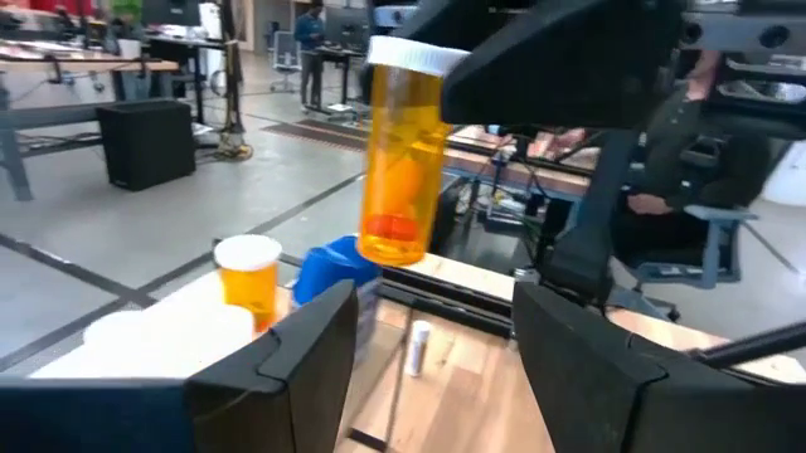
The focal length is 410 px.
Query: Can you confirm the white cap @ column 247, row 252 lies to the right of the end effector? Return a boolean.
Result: false
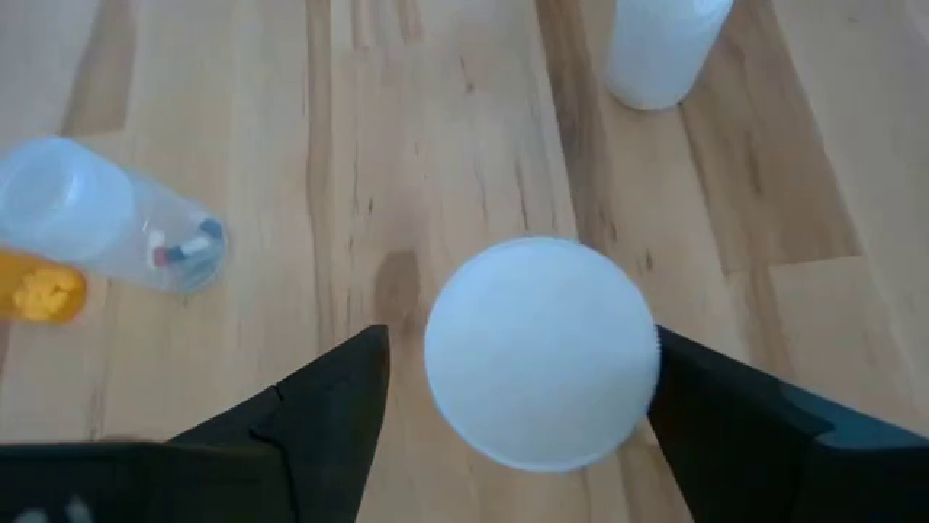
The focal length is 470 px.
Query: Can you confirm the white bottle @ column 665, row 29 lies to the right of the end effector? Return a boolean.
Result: true
